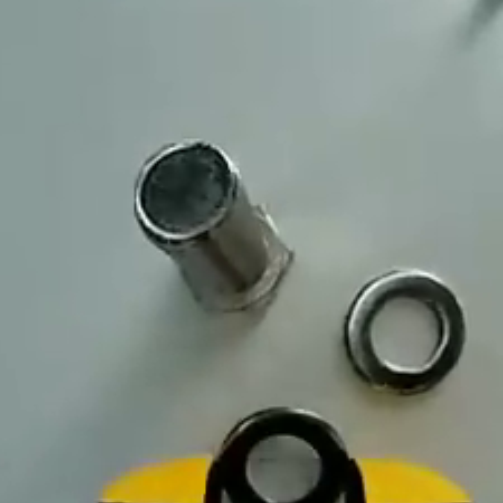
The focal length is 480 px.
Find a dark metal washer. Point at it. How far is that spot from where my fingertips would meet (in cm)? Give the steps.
Where the fingertips would meet: pixel (266, 437), depth ≈ 12.4 cm
Dark metal washer: pixel (416, 287), depth ≈ 13.2 cm
Forward = object depth - fingertip depth = 13.2 - 12.4 = 0.8 cm
Right of the fingertips ≈ 4.3 cm
Down from the fingertips ≈ -4.1 cm
Total distance = sqrt(forward^2 + right^2 + down^2) = sqrt(0.8^2 + 4.3^2 + (-4.1)^2) = 6.0 cm
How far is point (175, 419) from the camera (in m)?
0.13
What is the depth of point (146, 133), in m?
0.15
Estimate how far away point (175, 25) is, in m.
0.16
